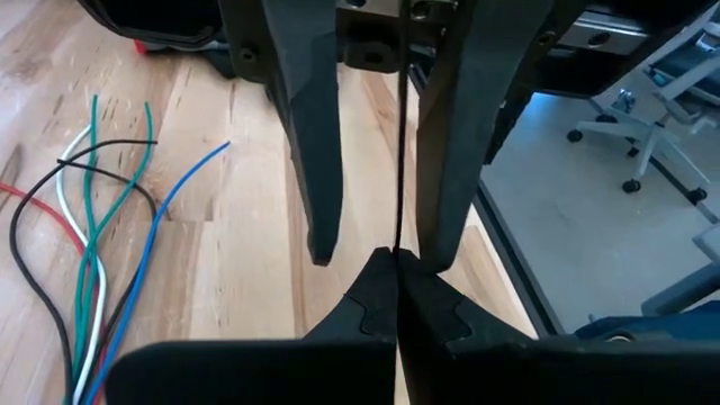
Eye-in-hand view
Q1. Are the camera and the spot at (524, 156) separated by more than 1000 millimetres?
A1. yes

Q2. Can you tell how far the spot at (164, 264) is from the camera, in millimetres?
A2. roughly 196 millimetres

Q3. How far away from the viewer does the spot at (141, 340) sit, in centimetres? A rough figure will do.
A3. roughly 17 centimetres

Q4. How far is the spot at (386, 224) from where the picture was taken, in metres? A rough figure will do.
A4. roughly 0.25 metres

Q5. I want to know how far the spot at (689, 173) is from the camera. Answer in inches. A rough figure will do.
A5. roughly 69 inches

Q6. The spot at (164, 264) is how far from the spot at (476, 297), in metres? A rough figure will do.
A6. roughly 0.18 metres

